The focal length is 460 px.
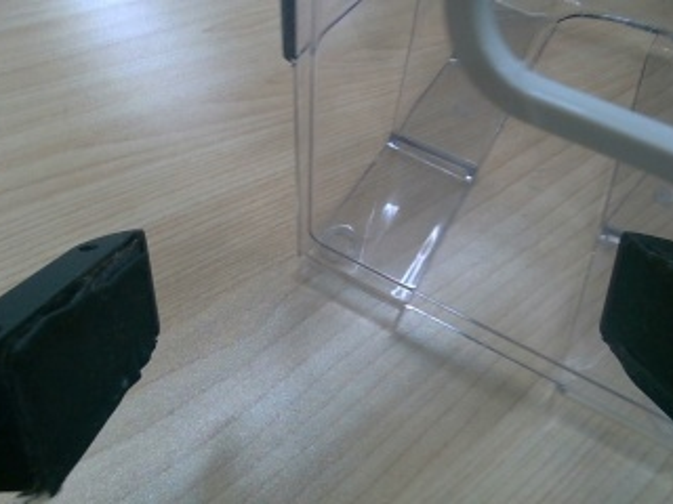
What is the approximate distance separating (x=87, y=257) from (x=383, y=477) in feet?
0.33

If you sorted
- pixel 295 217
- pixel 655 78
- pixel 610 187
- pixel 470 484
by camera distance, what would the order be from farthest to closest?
pixel 655 78 > pixel 610 187 > pixel 295 217 > pixel 470 484

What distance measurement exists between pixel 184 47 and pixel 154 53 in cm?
1.5

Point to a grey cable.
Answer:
[619, 127]

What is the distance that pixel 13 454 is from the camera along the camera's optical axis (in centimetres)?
5.9

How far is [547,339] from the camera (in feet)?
0.52

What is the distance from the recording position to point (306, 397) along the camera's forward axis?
142 millimetres

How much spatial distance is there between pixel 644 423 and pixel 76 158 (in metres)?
0.23

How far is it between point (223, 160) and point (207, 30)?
99 millimetres

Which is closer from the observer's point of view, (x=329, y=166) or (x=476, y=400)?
(x=476, y=400)

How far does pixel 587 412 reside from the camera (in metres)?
0.14

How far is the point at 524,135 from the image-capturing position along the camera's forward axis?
0.713ft

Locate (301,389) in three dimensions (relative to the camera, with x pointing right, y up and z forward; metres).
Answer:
(-0.011, -0.043, 0.143)

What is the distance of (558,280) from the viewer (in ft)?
0.56

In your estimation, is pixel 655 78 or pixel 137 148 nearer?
pixel 137 148

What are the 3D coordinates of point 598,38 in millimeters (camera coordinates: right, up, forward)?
(161, 131, 273)

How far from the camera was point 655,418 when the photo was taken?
14.4cm

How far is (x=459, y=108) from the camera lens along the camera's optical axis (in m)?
0.23
